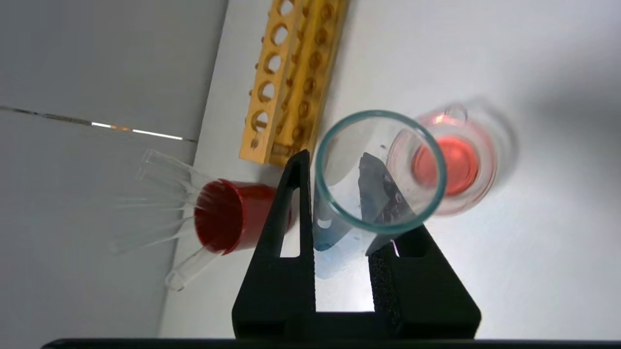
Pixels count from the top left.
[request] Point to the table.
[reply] (533, 271)
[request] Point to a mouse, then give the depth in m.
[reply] I don't see any mouse in this image.
